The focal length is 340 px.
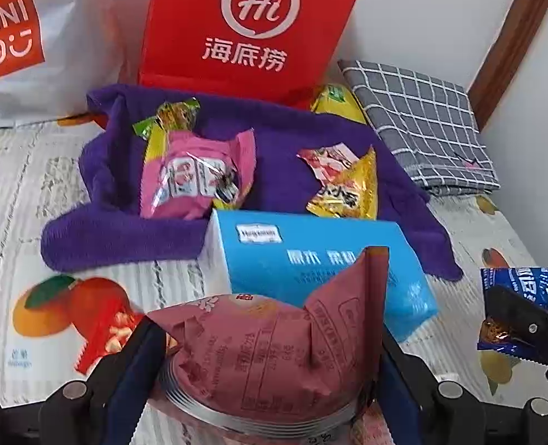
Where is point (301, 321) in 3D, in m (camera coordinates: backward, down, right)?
(-0.096, 0.029, 0.008)

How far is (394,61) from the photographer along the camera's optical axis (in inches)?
21.97

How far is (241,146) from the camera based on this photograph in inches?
11.50

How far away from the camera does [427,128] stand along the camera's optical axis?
51.9 centimetres

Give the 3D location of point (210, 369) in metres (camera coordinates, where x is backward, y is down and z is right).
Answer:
(-0.088, 0.041, -0.017)

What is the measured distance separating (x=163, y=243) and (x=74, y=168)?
13.1 cm

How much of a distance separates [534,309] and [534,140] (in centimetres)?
63.7

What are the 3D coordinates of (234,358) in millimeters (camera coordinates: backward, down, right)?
(-88, 38, -11)

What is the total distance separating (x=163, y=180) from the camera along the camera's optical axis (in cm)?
22.8

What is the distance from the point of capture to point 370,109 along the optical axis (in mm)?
450

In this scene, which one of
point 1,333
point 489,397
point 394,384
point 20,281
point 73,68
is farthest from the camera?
point 73,68

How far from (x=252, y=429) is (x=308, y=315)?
0.123ft

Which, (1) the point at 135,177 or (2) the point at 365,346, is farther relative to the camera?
(1) the point at 135,177

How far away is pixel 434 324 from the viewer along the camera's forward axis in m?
0.286

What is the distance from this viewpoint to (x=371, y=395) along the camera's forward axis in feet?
0.307

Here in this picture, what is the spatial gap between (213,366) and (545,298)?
193 millimetres

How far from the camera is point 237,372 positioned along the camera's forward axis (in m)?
0.087

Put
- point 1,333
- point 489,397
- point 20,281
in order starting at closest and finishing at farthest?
point 1,333
point 20,281
point 489,397

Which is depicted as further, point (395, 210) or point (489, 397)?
point (395, 210)

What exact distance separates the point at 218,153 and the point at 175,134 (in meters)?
0.045

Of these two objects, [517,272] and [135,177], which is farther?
[135,177]

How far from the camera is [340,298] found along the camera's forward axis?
3.68 inches

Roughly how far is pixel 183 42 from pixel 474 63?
638mm
